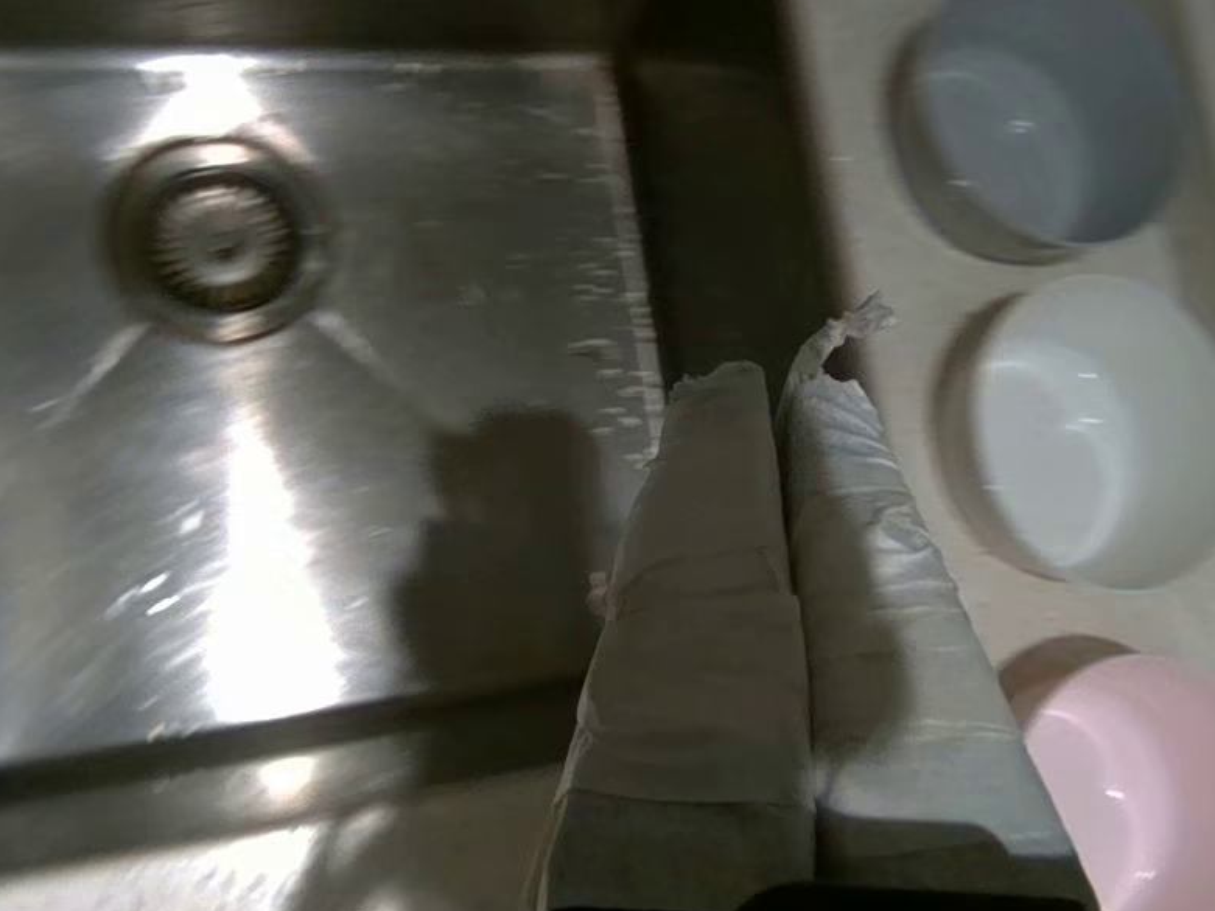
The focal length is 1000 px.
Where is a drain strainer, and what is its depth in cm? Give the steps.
Position in the image: (213, 212)
Edges: (112, 240), (321, 240)
Span in pixels = 321 - 112 = 209 px
Real span ≈ 11.0 cm
Depth = focal length × real span / span in pixels = 1000 × 11.0 / 209 = 52.6 cm
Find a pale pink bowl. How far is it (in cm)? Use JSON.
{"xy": [1147, 751], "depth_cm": 38.9}
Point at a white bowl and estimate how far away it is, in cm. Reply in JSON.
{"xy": [1099, 432], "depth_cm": 41.5}
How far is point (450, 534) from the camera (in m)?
0.551
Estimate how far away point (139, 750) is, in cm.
48.3
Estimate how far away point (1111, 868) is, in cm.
38.3
